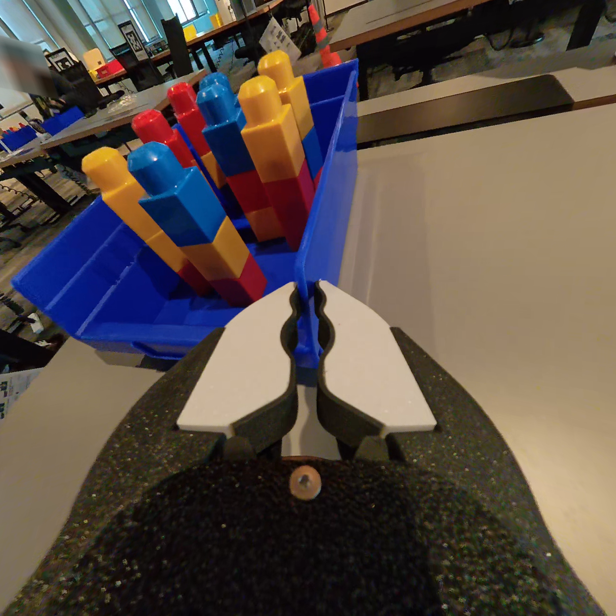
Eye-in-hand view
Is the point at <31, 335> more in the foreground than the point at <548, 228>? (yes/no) no
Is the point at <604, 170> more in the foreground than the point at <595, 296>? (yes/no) no
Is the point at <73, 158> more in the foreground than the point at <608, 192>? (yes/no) no
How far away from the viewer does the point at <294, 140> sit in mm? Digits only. 192
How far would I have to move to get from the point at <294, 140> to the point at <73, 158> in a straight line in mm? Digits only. 3220
